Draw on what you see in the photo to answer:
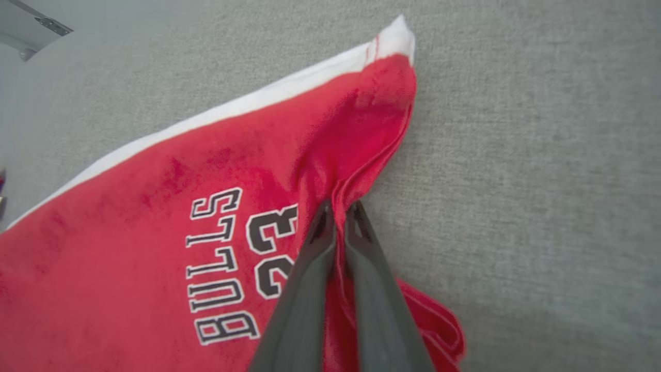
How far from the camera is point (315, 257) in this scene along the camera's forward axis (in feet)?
0.242

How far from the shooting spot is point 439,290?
9.3cm

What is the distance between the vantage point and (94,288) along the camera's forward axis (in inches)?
5.15

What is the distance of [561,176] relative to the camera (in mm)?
90

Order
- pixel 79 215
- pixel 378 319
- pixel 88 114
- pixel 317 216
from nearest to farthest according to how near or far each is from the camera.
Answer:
pixel 378 319 < pixel 317 216 < pixel 79 215 < pixel 88 114

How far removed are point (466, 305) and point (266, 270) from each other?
0.074 meters

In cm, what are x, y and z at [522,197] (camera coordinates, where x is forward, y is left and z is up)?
(9.2, -6.9, -0.5)

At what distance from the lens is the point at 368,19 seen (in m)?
0.139

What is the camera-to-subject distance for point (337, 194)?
0.325 feet

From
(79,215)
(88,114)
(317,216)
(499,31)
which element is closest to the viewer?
(317,216)

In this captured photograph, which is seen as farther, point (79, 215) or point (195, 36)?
point (195, 36)

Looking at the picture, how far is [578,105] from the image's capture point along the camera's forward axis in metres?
0.094

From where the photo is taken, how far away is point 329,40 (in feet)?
0.473

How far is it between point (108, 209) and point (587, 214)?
0.703ft

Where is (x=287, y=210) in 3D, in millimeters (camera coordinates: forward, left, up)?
(105, 18, -11)

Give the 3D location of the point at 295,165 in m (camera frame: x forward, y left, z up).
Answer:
(0.106, 0.015, 0.008)

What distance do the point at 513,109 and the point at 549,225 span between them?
46 millimetres

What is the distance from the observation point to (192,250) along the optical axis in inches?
4.46

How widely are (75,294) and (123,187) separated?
69 mm

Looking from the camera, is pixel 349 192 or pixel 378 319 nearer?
pixel 378 319

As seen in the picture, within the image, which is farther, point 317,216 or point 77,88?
point 77,88

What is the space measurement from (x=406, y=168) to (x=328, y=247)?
0.051 meters

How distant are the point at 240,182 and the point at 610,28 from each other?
0.169 meters
